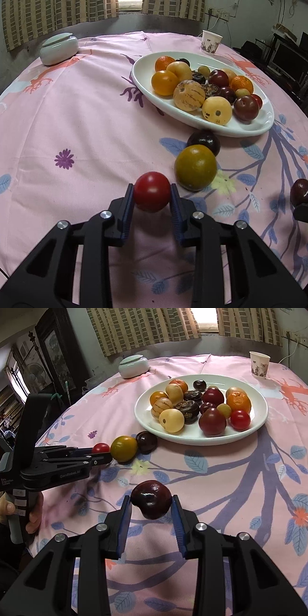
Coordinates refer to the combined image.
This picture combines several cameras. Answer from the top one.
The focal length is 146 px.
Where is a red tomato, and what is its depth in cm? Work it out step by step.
Location: (151, 194)
Edge pixels: (133, 192), (170, 192)
Apparent size = 170 - 133 = 37 px
True size ~ 2.8 cm
Depth = focal length * true size / apparent size = 146 * 2.8 / 37 = 11.0 cm
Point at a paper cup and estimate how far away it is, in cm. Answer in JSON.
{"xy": [211, 42], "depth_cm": 35.1}
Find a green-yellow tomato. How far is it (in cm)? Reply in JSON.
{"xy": [195, 167], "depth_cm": 11.2}
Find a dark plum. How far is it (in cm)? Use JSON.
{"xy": [204, 141], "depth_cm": 13.9}
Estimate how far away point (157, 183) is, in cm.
10.6
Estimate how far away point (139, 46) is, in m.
0.380
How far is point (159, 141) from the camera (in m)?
0.165
